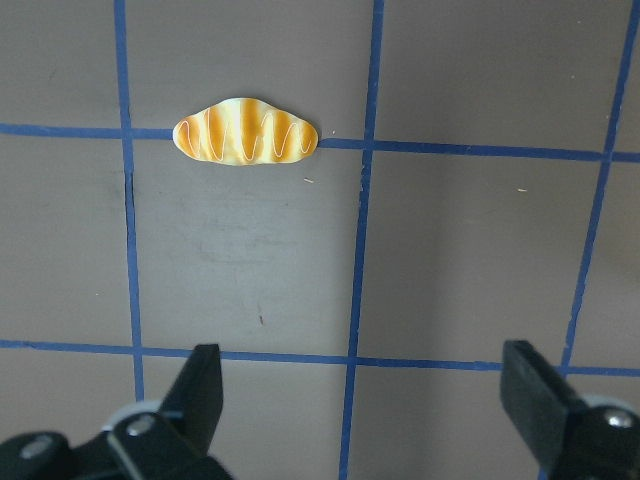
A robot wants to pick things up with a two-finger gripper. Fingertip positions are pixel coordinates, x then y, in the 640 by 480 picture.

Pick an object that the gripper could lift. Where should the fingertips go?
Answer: [[242, 87], [248, 172]]

